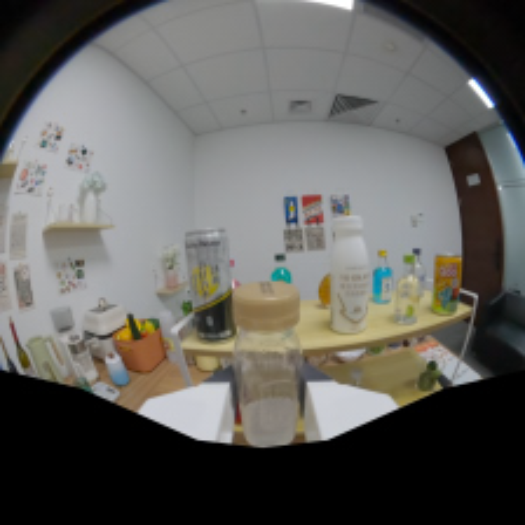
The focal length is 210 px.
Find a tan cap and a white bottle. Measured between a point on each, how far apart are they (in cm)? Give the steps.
Tan cap: pixel (263, 308), depth ≈ 8.5 cm
White bottle: pixel (350, 266), depth ≈ 22.6 cm
Gap across the image ≈ 10.4 cm
Depth gap = 22.6 - 8.5 = 14.1 cm
Distance = √(gap across the image² + depth gap²) = √(10.4² + 14.1²) = 17.5 cm
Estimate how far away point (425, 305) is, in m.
0.272
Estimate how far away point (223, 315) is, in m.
0.243
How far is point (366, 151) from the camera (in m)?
1.864
